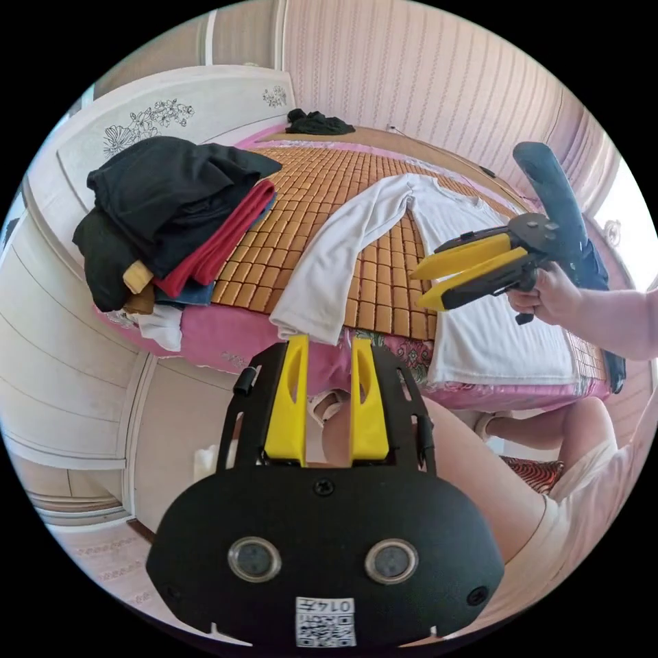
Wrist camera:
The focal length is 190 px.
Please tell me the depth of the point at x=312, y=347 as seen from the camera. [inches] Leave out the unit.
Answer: 9.1
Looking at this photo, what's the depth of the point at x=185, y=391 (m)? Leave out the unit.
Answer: 0.613
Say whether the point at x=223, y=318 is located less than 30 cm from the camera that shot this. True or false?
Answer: true
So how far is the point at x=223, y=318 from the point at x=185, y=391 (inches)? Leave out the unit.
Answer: 24.8
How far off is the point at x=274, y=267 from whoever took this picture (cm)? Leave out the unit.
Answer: 26.0
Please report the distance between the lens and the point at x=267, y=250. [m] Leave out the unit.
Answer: 0.270
